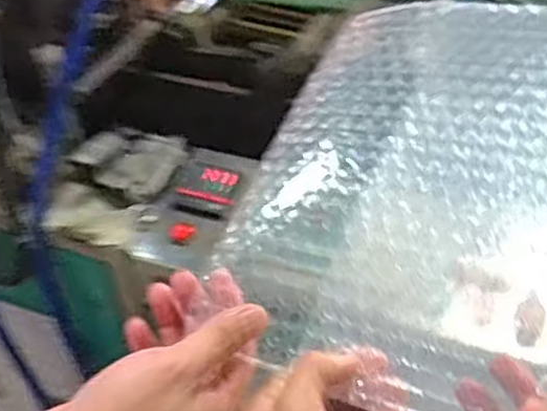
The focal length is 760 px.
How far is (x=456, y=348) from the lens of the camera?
36.5cm

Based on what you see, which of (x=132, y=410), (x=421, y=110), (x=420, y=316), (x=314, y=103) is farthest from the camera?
(x=314, y=103)

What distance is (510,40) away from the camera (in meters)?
0.42

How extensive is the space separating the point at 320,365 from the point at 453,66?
0.18 meters

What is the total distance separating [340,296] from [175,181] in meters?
0.55

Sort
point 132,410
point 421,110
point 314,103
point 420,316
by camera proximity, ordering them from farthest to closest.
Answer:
point 314,103 → point 421,110 → point 420,316 → point 132,410

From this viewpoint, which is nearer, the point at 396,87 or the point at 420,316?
the point at 420,316

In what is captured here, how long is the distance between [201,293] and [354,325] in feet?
0.28

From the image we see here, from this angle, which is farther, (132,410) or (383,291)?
(383,291)

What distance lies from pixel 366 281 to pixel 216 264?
3.30 inches

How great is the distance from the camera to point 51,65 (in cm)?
93.4

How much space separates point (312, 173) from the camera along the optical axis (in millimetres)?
420

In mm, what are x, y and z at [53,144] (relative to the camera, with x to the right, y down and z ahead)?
(-266, -73, 941)

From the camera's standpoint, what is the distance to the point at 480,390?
0.35m

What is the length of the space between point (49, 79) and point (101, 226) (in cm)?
18.8

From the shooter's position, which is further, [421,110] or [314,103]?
[314,103]

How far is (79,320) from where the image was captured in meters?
0.95

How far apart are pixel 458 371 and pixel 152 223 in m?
0.59

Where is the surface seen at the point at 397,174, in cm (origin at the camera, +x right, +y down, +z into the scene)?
(6.5, -1.6, 39.5)

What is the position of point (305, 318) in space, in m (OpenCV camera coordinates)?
(0.017, 0.059, 0.389)

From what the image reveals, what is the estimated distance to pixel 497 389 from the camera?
1.157 feet

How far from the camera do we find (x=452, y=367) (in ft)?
1.19

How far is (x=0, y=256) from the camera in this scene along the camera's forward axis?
95.7cm
